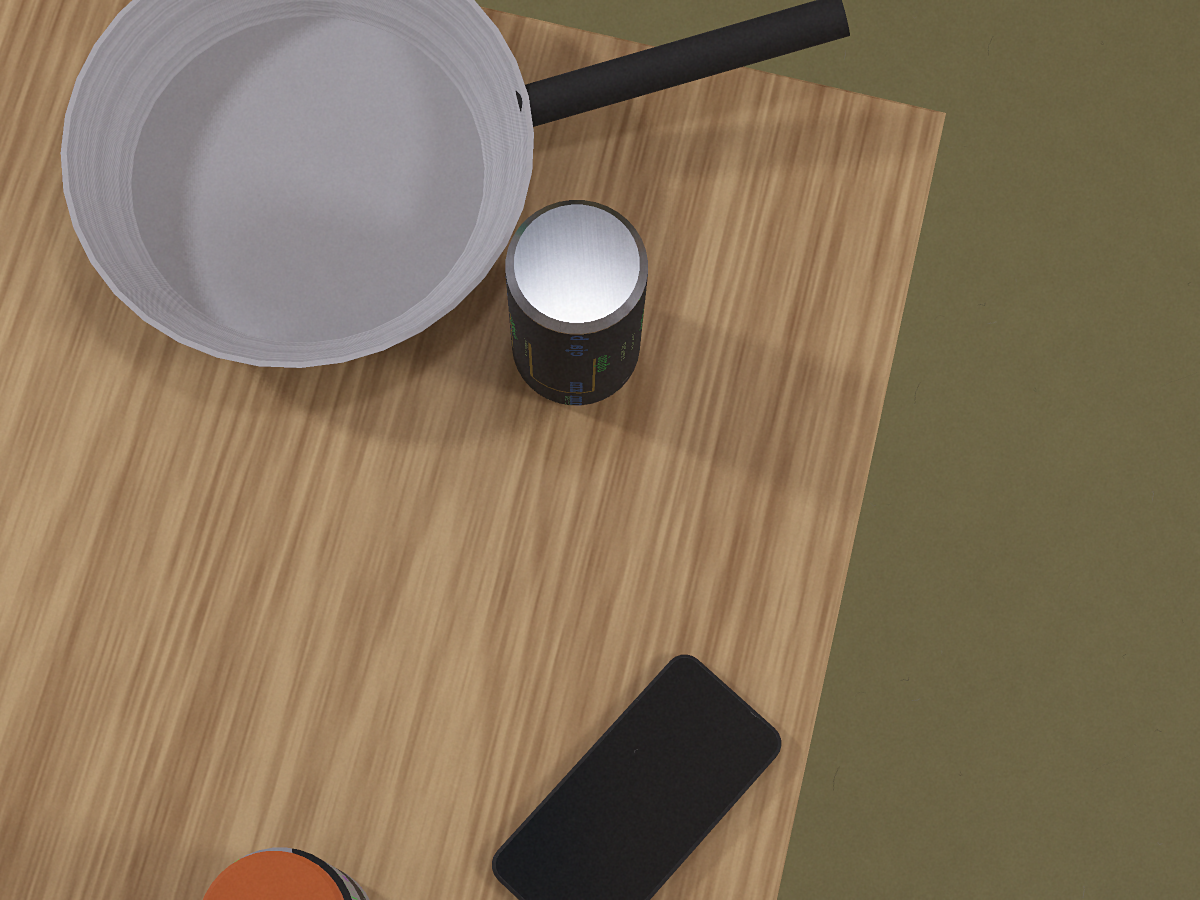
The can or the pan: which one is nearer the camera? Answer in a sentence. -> Weighing the can against the pan for camera distance, the nearer is the can.
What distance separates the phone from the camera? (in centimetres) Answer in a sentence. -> Measured from the camera, the phone is 96.4 cm away.
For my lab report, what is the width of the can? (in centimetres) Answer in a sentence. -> The can measures 6.3 cm across.
